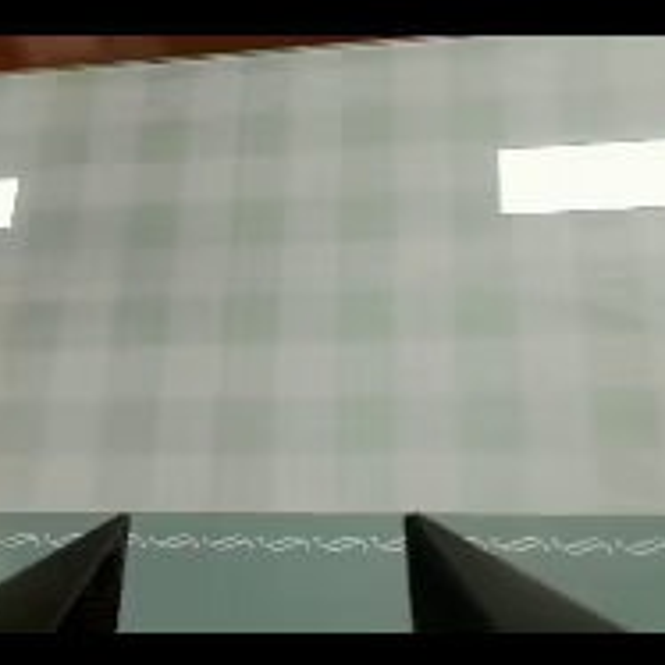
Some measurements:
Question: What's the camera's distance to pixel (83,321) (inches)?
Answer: Depth: 22.2 in.

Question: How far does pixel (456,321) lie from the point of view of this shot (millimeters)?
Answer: I'd say 544 mm.

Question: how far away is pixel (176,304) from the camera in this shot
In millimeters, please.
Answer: Its depth is about 564 mm.

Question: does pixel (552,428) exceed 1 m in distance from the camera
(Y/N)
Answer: N

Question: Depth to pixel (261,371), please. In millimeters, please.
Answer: About 538 mm.

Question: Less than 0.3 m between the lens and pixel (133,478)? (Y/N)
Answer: N

